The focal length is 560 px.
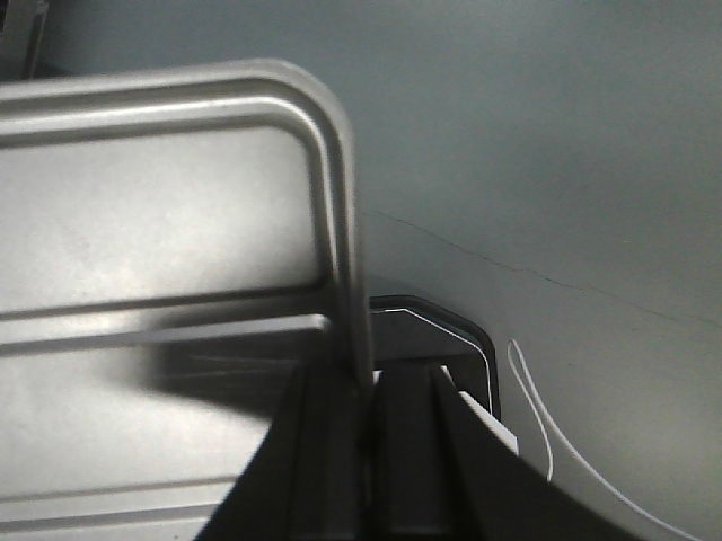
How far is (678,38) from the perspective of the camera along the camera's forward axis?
3.126 ft

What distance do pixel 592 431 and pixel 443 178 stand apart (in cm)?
51.9

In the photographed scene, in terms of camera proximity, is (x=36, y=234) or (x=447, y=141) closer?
(x=36, y=234)

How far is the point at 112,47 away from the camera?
110.3 centimetres

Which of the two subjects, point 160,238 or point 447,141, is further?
point 447,141

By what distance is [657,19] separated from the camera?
3.120 ft

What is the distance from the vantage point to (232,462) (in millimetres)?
131

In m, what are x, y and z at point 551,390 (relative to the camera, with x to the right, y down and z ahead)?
(0.340, 0.246, 0.988)

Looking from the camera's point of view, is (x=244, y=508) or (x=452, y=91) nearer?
(x=244, y=508)

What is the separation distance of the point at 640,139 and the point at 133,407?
39.87 inches

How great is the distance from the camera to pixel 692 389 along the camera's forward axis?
1.012 meters

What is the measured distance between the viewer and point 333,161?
11.4 cm

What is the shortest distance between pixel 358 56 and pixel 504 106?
27.3 centimetres

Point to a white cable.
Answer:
(542, 427)

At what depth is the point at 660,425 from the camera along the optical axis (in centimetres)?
101.3

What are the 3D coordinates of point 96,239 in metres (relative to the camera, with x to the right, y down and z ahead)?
(-0.052, -0.002, 0.112)

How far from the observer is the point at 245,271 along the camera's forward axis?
0.111 meters

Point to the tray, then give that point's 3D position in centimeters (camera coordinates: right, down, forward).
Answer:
(148,203), at (-4.3, -1.0, 11.5)

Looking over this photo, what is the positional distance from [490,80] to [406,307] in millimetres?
417
